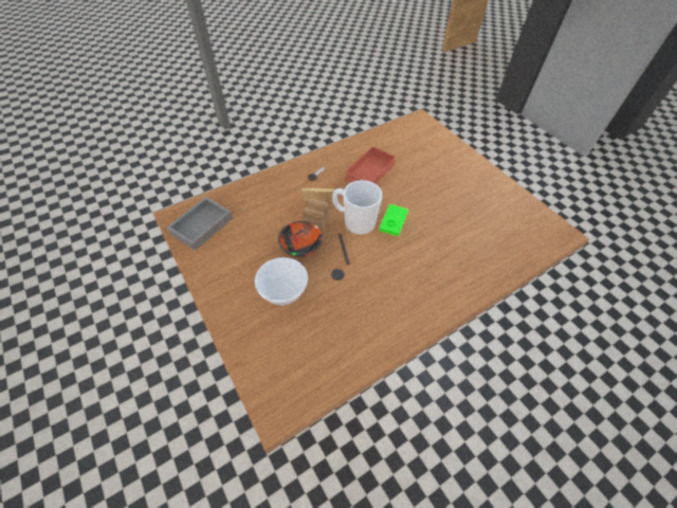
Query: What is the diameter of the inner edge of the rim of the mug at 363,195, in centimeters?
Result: Approximately 6.9 cm.
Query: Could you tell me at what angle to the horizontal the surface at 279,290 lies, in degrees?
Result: Approximately 0°.
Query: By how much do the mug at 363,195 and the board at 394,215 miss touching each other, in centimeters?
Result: Approximately 1.2 cm.
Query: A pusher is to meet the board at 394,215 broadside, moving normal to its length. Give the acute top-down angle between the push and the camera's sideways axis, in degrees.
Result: Approximately 20°.
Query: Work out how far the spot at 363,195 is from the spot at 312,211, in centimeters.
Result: Approximately 11.1 cm.
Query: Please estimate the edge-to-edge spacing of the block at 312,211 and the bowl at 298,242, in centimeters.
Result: Approximately 0.9 cm.
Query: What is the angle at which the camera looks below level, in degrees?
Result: Approximately 53°.
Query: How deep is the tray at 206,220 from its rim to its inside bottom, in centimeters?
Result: Approximately 1.7 cm.
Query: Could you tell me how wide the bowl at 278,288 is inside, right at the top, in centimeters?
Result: Approximately 8.6 cm.
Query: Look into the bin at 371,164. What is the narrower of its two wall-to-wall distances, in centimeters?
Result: Approximately 6.3 cm.
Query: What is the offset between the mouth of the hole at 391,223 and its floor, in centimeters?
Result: Approximately 0.6 cm.
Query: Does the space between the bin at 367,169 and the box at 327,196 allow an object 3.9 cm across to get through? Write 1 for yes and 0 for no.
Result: 1
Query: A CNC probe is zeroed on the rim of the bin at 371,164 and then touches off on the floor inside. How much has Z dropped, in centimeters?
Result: Approximately 2.3 cm.
